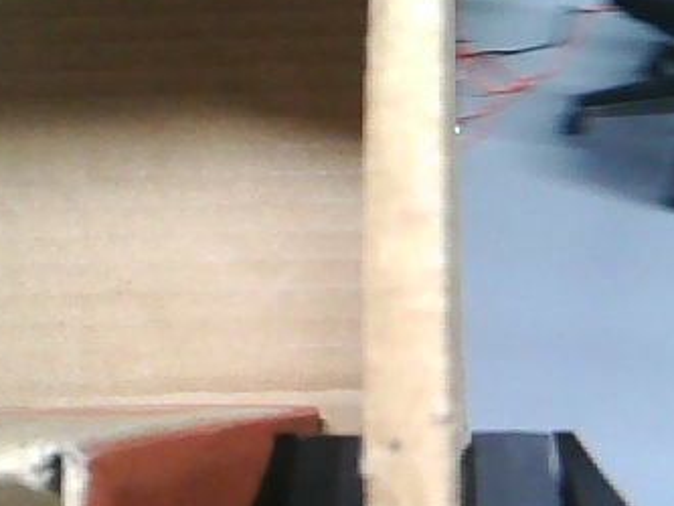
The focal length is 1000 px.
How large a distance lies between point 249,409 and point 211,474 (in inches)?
3.91

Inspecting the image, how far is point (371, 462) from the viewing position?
8.7 centimetres

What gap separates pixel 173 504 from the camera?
142mm

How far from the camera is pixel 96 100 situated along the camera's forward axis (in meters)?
0.289

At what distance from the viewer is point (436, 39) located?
0.096m

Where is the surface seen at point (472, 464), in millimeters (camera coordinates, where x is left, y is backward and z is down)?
(-13, -96, 21)

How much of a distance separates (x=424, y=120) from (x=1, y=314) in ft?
0.720

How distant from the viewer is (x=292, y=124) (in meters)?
0.279

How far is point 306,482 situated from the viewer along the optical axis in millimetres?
97

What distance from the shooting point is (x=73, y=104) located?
0.289m

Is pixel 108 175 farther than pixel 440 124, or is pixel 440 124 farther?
pixel 108 175

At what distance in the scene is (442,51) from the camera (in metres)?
0.096

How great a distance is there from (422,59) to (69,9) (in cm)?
22.4

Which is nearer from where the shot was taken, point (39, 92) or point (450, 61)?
point (450, 61)

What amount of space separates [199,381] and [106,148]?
0.236 feet

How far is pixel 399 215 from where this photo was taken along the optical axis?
92 millimetres

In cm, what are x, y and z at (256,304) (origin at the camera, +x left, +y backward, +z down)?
(2.2, -27.3, 1.4)

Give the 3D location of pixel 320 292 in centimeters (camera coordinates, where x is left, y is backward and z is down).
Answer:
(0.4, -27.1, 1.1)

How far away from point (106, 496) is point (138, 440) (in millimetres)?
13

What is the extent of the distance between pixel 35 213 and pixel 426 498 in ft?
0.735

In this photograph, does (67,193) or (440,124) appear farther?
(67,193)
